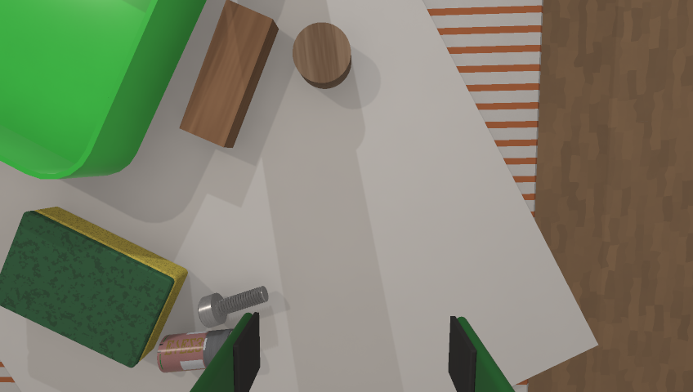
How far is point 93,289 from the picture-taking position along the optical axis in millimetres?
249

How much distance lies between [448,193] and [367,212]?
0.196 feet

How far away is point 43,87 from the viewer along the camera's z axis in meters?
0.259

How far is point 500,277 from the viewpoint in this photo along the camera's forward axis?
0.266m

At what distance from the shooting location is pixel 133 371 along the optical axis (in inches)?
11.18

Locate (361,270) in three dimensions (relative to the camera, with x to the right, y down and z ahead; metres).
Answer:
(0.011, 0.056, 0.269)

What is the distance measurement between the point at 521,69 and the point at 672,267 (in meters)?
1.374

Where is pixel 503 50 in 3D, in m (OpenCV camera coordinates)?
(0.109, -0.101, 0.251)

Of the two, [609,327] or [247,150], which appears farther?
[609,327]

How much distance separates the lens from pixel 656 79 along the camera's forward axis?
1130 millimetres

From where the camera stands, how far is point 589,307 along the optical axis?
1215mm

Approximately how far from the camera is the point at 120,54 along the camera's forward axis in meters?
0.255

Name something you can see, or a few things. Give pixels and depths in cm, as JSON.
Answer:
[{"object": "battery", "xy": [190, 349], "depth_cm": 25.4}, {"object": "bolt", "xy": [221, 307], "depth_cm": 25.9}, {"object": "cylinder", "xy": [322, 55], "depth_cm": 23.3}, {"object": "block", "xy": [230, 74], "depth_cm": 23.9}, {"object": "sponge", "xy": [89, 284], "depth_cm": 24.9}]

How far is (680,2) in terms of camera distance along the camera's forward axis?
110.3 centimetres

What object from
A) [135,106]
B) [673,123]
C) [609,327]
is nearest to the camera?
[135,106]

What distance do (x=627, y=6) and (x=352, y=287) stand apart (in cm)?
136.2

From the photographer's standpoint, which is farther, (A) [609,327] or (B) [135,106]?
(A) [609,327]

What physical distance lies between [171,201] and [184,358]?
0.112 metres
